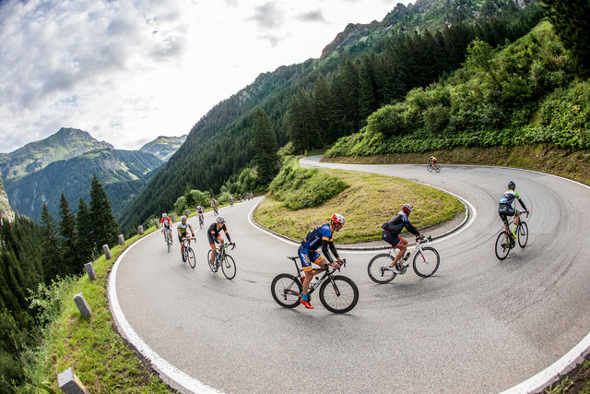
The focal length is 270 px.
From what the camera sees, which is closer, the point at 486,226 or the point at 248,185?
the point at 486,226

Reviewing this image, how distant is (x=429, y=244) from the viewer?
11.1 m

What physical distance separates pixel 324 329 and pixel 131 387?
13.3ft

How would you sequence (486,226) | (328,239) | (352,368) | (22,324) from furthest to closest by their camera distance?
(22,324), (486,226), (328,239), (352,368)

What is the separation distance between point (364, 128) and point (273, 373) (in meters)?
48.0

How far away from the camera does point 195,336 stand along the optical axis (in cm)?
666

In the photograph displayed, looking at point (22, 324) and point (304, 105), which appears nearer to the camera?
point (22, 324)

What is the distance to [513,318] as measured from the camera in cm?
585

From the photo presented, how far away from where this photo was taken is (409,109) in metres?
35.9

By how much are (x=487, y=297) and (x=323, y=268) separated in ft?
13.5

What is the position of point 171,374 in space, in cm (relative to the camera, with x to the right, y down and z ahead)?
(-250, 357, 548)

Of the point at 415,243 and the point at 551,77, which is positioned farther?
the point at 551,77

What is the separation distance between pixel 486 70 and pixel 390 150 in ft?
41.8

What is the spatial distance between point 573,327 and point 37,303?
51.7 feet

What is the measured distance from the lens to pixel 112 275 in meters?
12.5

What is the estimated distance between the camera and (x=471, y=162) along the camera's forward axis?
1002 inches

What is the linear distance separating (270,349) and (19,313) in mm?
62540

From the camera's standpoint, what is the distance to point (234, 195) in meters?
63.5

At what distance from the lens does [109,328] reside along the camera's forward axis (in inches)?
294

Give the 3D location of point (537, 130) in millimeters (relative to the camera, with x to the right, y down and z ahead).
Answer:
(18560, -5072, 20750)

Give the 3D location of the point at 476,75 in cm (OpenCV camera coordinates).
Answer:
(2077, -1395, 3114)

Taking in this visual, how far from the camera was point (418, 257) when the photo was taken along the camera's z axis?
8414 millimetres

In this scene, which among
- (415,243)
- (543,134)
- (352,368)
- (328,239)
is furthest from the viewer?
(543,134)
